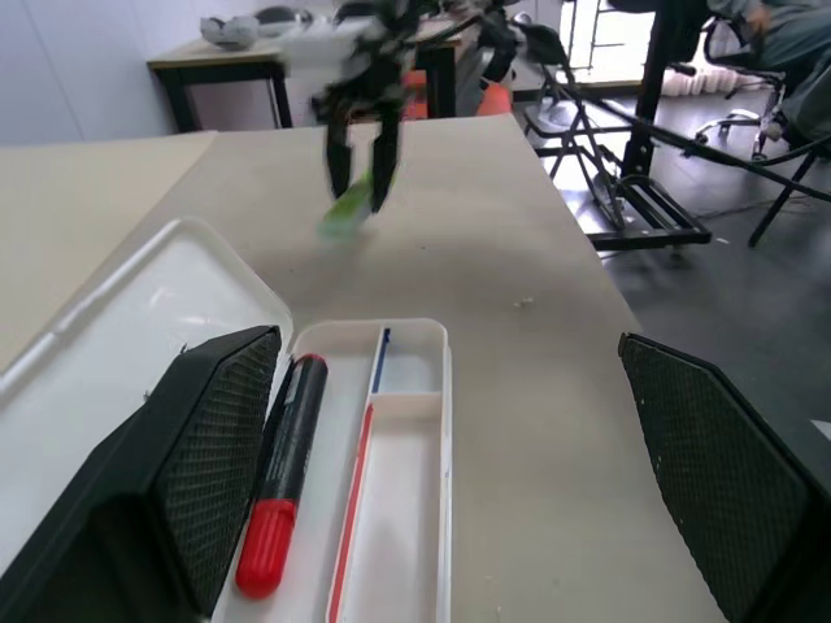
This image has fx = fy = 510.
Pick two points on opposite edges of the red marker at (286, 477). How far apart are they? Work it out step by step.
Real size: about 1.6 cm
Edge pixels: (266, 472), (302, 481)
Size in pixels = sqrt((302 - 266)^2 + (481 - 472)^2) = 37 px
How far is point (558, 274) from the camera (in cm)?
36.3
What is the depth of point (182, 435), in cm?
6.2
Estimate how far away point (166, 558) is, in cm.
6.0
